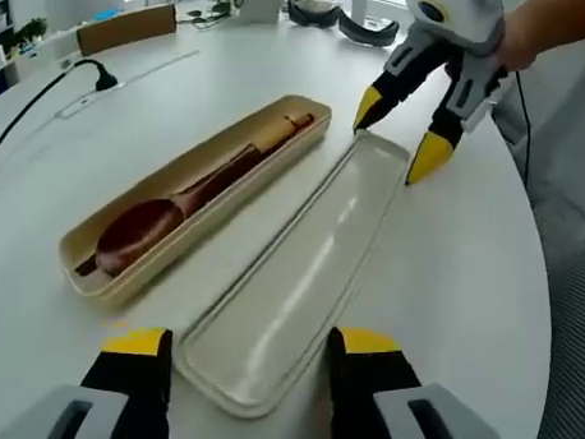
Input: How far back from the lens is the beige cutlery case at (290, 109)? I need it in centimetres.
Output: About 23.6 cm.
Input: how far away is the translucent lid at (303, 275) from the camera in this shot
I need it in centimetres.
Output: The camera is 14.6 cm from the translucent lid at (303, 275).
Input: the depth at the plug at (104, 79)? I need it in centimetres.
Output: 28.7 cm, roughly.
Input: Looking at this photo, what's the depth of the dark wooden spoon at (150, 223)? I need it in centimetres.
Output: Approximately 13.2 cm.
